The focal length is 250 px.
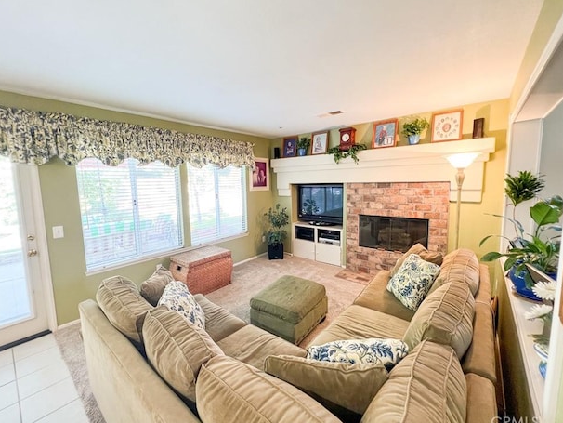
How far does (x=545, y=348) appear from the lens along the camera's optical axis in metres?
1.03

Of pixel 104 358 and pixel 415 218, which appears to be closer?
pixel 104 358

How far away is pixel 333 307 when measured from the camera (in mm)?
3011

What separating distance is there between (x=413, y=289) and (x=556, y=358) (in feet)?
4.22

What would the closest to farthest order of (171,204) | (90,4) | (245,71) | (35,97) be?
(90,4) < (245,71) < (35,97) < (171,204)

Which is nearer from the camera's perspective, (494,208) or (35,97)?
(35,97)

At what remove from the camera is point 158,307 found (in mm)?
1368

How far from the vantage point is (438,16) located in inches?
54.4

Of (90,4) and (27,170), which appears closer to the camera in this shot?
(90,4)

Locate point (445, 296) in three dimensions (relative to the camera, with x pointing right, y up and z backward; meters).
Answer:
(0.92, -0.47, -1.41)

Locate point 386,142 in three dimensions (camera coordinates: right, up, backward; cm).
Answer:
(154, 101, -365)

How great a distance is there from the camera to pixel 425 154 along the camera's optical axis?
333 cm

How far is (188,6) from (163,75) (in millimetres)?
942

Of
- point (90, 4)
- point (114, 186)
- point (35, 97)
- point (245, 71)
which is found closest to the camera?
point (90, 4)

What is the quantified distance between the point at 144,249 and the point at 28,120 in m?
1.79

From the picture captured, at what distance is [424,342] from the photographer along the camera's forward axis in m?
1.11

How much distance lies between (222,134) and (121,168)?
166cm

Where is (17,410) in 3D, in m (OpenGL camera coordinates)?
(-1.82, -1.37, -1.73)

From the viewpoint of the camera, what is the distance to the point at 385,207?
384 centimetres

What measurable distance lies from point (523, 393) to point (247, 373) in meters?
1.29

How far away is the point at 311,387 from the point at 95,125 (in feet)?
10.5

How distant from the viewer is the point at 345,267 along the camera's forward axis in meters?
4.31

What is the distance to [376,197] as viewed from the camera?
3.90 metres
